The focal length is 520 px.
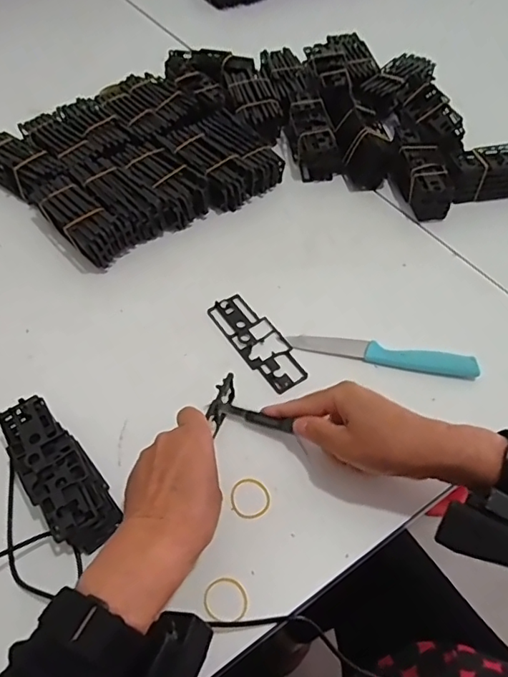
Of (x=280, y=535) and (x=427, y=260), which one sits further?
(x=427, y=260)

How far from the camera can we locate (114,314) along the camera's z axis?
53.3cm

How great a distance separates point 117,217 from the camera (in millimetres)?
557

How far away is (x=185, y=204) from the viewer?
581 mm

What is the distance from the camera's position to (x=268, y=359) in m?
0.49

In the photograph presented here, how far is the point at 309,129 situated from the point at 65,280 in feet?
1.12

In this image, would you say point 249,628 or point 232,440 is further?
point 232,440

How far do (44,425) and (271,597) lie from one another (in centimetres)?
22.4

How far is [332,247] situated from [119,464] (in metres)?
0.32

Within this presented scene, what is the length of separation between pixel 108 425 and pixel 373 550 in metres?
0.24

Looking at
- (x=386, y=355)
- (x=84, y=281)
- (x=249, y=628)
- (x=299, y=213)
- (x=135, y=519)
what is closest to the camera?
(x=135, y=519)

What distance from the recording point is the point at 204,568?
1.267ft

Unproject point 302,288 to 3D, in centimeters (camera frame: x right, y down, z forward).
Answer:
(5.0, -5.2, 53.9)

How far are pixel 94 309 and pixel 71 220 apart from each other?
0.10 meters

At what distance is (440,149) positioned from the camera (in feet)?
2.01

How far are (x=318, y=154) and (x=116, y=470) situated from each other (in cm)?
42.7

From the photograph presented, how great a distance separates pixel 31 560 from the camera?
39.1cm

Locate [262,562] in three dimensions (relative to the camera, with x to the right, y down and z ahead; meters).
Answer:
(0.006, 0.168, 0.389)

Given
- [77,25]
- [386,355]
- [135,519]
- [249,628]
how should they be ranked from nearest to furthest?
[135,519]
[249,628]
[386,355]
[77,25]

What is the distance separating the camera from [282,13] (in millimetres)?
999

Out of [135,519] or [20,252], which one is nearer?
[135,519]

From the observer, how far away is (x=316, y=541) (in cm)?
39.8

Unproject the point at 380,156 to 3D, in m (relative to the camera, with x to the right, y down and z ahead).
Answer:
(0.150, -0.216, 0.613)
